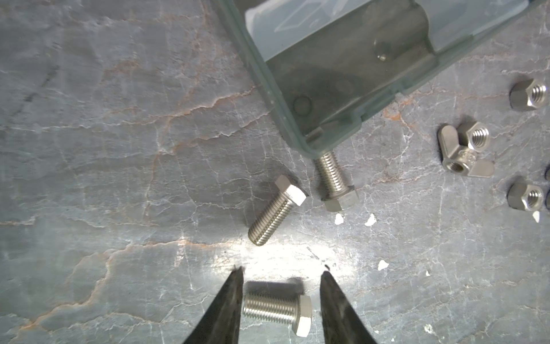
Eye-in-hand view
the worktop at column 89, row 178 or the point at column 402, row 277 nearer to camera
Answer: The worktop at column 89, row 178 is closest.
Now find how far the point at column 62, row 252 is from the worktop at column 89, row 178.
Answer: About 5.0 cm, straight-line.
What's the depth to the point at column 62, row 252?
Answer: Looks like 12.8 cm.
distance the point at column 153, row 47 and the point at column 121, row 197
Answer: Approximately 9.7 cm.
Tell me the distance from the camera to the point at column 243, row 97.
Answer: Looks like 14.0 cm.
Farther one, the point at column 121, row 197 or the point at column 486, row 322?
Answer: The point at column 486, row 322, by depth.
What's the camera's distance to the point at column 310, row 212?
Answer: Maybe 15.6 cm.
